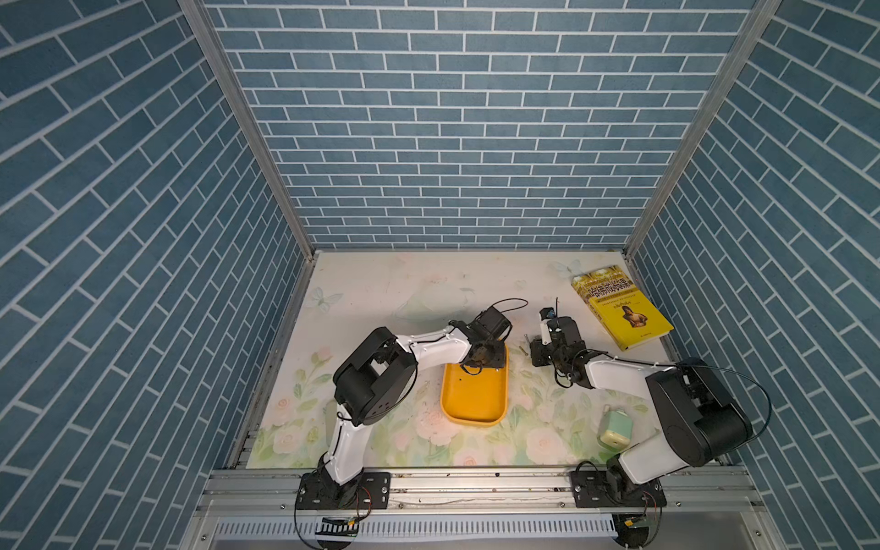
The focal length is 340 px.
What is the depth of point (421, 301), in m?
1.092
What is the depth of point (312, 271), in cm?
117.8
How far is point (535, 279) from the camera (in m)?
1.155
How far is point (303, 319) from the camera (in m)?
1.053
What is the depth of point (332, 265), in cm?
119.0
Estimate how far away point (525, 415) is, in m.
0.861
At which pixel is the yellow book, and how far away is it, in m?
(632, 321), 1.011 m
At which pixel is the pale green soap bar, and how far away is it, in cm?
(617, 433), 76.5 cm
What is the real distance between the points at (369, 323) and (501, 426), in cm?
49.0
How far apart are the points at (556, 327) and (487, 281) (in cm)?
41.7
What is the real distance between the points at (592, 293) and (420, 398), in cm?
62.4
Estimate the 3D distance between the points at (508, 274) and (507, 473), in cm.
61.0
